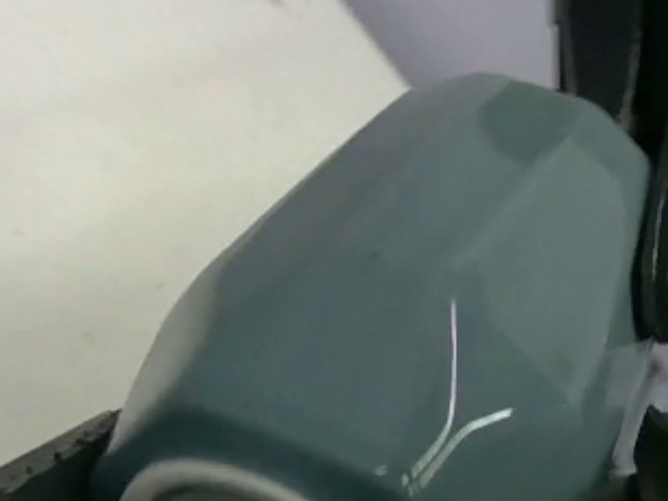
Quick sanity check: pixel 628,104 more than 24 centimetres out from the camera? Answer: no
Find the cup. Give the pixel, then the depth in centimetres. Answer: 413,383, 10.4 centimetres
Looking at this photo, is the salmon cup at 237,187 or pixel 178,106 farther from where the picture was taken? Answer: not in this picture
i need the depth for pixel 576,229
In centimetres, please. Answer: 13.7 centimetres
